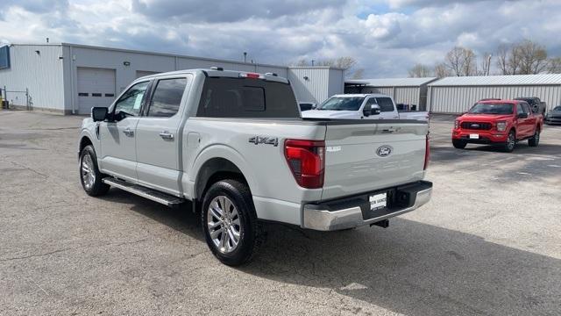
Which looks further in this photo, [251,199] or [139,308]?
[251,199]

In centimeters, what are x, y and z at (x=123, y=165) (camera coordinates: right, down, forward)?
(-219, 10, 623)

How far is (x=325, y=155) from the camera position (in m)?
3.81

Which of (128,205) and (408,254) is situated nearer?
(408,254)

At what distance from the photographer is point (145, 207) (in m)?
6.72

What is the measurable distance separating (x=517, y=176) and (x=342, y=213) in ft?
26.4

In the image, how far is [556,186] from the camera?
9.16 metres

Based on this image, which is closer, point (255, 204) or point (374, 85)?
point (255, 204)

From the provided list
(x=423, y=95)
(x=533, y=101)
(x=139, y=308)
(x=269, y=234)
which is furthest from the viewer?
(x=423, y=95)

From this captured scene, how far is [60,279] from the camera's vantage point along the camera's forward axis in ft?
13.4

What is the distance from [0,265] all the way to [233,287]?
2.35 meters

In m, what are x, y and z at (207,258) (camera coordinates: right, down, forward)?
(-0.77, 1.06, 4.71)

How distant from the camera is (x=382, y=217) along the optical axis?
14.2 ft

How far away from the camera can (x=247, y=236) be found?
13.9ft

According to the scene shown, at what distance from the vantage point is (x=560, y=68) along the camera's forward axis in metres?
68.8

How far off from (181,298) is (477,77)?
50798 mm

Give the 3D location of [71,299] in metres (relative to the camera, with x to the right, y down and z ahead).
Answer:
(-1.73, 1.17, 3.71)

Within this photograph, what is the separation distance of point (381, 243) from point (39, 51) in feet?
108

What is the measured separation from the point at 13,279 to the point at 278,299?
243 centimetres

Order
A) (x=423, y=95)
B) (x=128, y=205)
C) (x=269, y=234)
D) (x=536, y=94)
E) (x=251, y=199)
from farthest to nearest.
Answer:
(x=423, y=95) > (x=536, y=94) > (x=128, y=205) > (x=269, y=234) > (x=251, y=199)

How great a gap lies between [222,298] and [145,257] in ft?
4.22

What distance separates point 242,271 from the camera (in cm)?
438

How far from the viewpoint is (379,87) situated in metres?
53.0
